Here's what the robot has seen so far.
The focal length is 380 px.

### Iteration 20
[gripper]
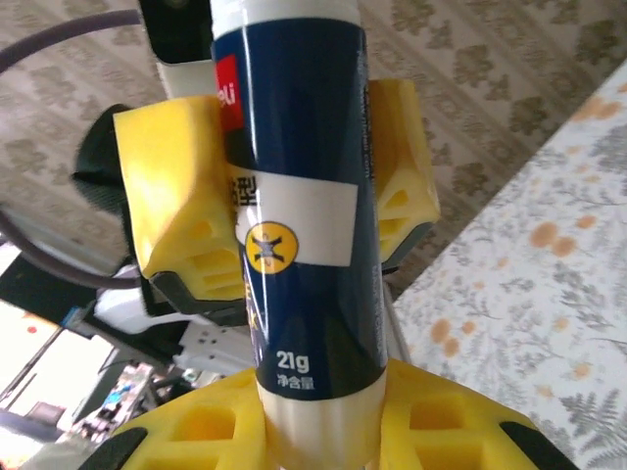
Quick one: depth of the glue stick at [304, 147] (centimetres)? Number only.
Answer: 5.4
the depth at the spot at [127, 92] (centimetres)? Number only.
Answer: 62.8

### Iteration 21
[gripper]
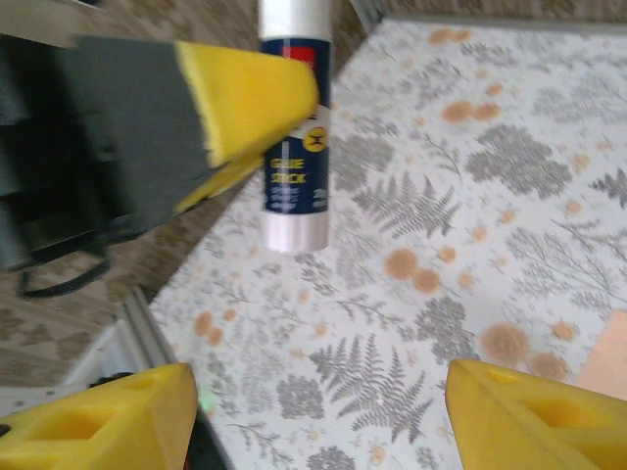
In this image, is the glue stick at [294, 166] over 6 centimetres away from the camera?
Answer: yes
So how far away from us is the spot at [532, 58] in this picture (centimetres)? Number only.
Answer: 51.4
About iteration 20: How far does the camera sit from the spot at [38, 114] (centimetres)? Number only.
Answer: 63.9
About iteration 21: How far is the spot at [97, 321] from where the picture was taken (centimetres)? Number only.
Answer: 73.0
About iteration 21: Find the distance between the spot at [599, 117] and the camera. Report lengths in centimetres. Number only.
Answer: 42.9
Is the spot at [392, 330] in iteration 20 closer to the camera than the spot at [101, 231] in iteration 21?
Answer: no
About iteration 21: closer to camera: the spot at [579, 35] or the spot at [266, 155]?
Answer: spot at [266, 155]
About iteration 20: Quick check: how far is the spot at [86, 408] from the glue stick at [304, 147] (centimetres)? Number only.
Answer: 110.7
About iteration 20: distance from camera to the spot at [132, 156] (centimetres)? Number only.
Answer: 7.2
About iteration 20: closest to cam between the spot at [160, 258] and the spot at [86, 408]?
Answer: spot at [160, 258]
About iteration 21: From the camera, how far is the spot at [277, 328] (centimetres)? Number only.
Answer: 52.5
